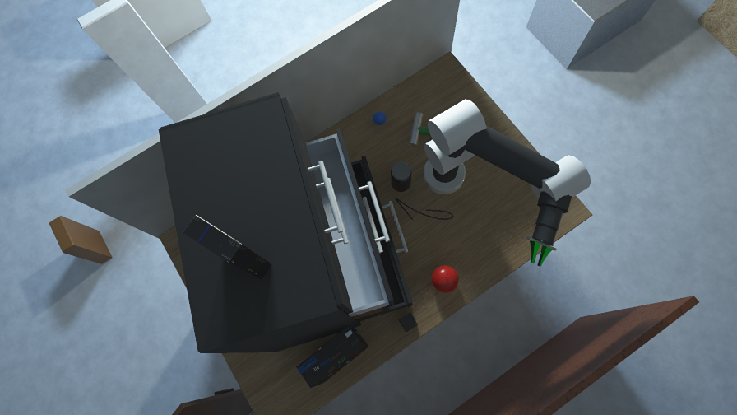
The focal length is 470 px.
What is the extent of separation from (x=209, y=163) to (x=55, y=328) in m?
1.726

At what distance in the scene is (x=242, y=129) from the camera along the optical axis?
3.189 feet

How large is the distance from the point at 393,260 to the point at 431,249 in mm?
148

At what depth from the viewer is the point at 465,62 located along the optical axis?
7.844 ft

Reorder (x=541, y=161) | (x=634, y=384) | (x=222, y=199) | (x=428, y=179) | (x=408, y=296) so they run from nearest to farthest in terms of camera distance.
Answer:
(x=222, y=199), (x=541, y=161), (x=408, y=296), (x=428, y=179), (x=634, y=384)

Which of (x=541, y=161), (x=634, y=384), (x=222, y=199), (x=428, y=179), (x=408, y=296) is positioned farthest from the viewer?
(x=634, y=384)

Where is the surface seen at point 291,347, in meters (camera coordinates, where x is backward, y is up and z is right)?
(-1.347, -0.398, -0.219)

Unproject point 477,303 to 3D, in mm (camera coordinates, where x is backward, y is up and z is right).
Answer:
(-2044, -415, 472)

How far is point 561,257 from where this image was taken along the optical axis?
6.816 feet

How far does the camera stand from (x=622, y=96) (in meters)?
2.280

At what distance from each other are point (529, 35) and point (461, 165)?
133.6cm

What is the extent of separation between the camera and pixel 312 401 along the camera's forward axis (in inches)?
51.53

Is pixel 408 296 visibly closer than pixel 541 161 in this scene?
No

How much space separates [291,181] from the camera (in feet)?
3.057

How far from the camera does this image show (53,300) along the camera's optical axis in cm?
217.1

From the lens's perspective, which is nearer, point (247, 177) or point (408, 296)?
point (247, 177)

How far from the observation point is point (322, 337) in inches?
52.88

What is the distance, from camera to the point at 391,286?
1377mm

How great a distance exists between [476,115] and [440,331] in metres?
1.178

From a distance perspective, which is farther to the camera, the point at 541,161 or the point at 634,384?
the point at 634,384

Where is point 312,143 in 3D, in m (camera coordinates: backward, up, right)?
(-1.212, 0.164, -0.142)

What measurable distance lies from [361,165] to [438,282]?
40.8 cm

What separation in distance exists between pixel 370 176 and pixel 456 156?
27.0 cm
